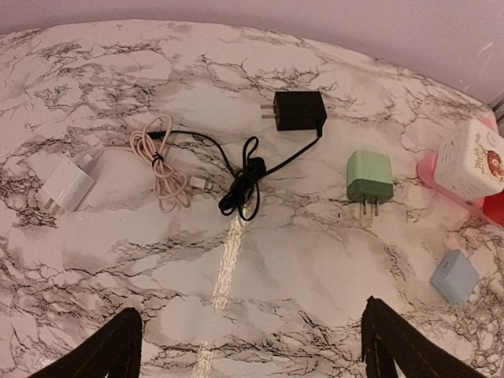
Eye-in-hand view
the small blue block at x=455, y=277 offset left or right (cm):
right 20
gap fingertips the black plug at x=300, y=110 (cm):
21
the small blue block at x=455, y=277 depth estimate (cm):
20
